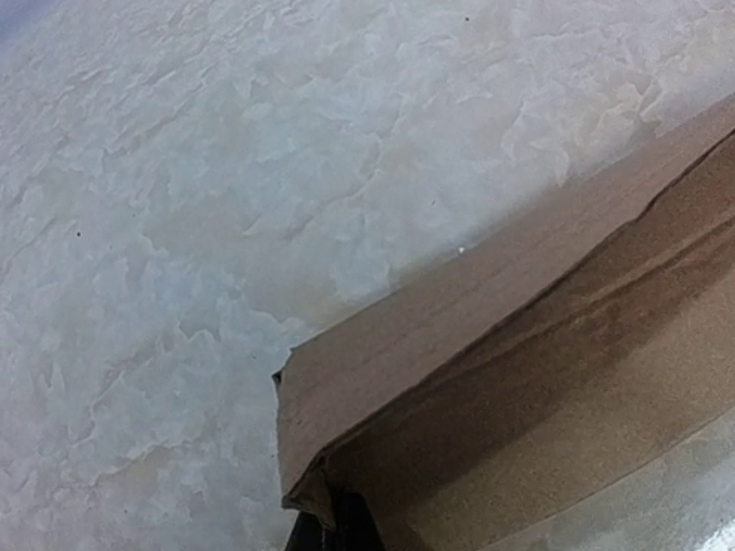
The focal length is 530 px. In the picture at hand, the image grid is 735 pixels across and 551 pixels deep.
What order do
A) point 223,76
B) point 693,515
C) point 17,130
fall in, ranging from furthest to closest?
point 17,130 > point 223,76 > point 693,515

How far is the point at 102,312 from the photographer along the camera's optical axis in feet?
0.833

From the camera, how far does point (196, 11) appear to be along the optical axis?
34.6 cm

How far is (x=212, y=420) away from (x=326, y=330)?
0.063 metres

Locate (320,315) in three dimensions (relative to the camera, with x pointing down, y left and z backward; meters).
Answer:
(0.017, 0.020, -0.219)

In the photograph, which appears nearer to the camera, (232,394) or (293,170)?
(232,394)

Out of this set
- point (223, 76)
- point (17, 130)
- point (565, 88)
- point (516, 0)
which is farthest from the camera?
point (17, 130)

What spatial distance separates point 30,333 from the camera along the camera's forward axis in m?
0.264

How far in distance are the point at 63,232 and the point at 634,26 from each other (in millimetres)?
352

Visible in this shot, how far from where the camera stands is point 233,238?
0.814 feet

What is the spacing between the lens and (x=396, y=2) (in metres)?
0.286

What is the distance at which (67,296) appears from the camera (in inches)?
10.45

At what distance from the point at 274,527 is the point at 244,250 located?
0.126 metres

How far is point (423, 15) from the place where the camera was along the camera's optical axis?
0.903 ft

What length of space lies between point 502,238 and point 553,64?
101 mm

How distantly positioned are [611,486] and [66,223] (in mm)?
320

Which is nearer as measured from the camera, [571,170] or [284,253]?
[571,170]

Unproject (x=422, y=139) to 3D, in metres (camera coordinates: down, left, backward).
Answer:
(-0.063, -0.026, -0.241)

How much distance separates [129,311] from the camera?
9.79 inches

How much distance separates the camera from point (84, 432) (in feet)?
0.748

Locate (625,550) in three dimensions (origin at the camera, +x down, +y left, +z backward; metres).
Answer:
(0.095, -0.091, -0.152)

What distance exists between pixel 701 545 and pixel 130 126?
372 millimetres

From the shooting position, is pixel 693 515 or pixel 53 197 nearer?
pixel 693 515
